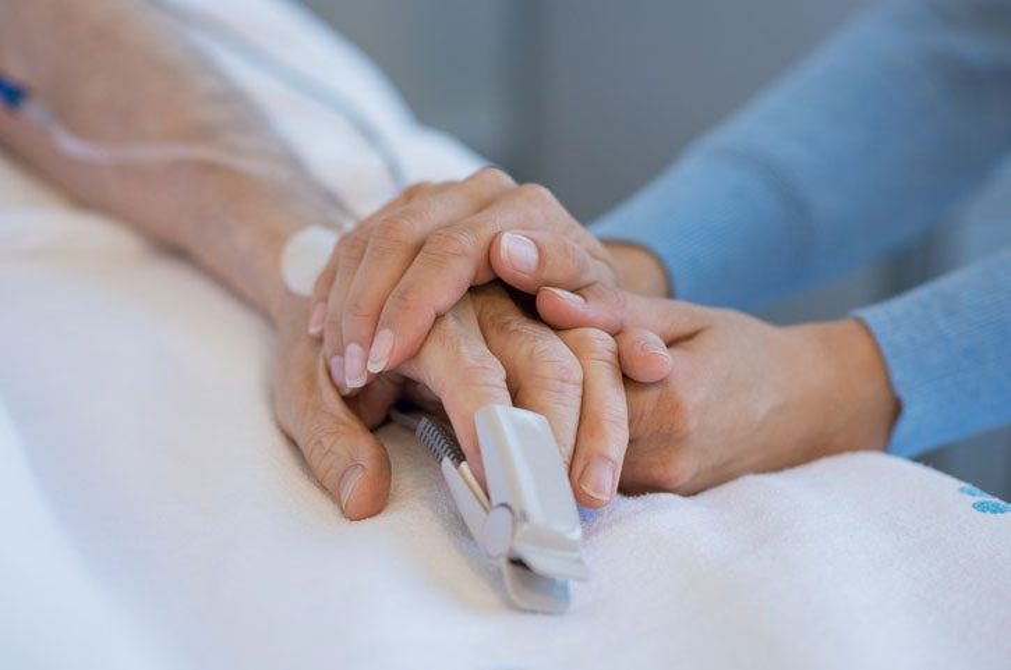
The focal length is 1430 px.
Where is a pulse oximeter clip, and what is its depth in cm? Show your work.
Location: (515, 502)
Endpoints: (474, 414), (568, 606)
Span in pixels = √((568 − 474)² + (606 − 414)²) = 214 px
Physical span ≈ 6.5 cm
Depth = focal length × physical span ÷ span in pixels = 1430 × 6.5 ÷ 214 = 43.4 cm
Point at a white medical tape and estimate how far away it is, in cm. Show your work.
Location: (307, 258)
Endpoints: (289, 290), (324, 227)
Span in pixels = √((324 − 289)² + (290 − 227)²) = 72 px
Physical span ≈ 3.0 cm
Depth = focal length × physical span ÷ span in pixels = 1430 × 3.0 ÷ 72 = 59.6 cm
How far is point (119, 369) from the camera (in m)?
0.558
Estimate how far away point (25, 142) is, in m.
0.745
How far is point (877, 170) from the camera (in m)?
0.754
